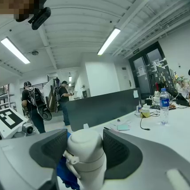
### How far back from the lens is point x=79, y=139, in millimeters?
80 millimeters

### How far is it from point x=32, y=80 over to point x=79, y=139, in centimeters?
479.6 centimeters

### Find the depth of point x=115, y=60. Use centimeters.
320.4 centimeters

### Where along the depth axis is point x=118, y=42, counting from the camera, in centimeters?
234.5 centimeters

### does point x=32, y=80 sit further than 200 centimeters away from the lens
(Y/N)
Y

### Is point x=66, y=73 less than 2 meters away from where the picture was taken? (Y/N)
N

